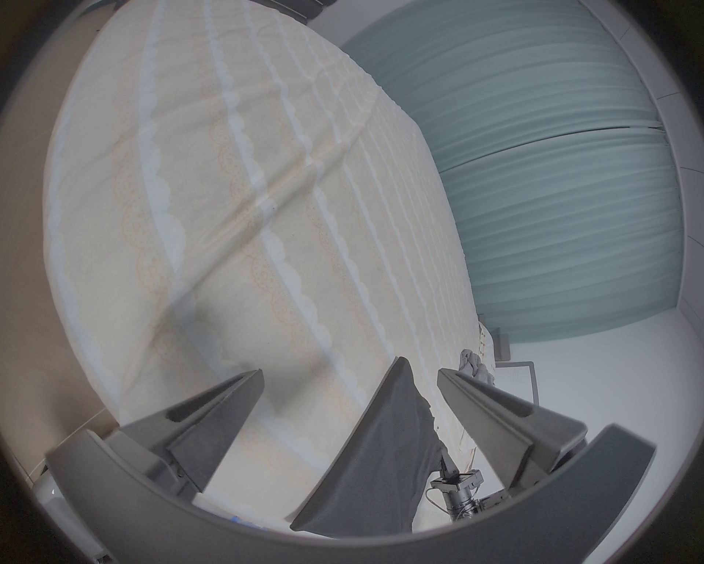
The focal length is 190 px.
**Report the point-to-point distance between point column 356, row 301 and point column 453, row 190. Use millimetres. Answer in JSON.**
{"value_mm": 1483}

**Nearer to camera: point column 407, row 255, or point column 453, row 190? Answer in JSON.**
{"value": "point column 407, row 255"}

**camera distance: point column 442, row 311 less than point column 356, row 301? Answer in JSON.**
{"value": false}

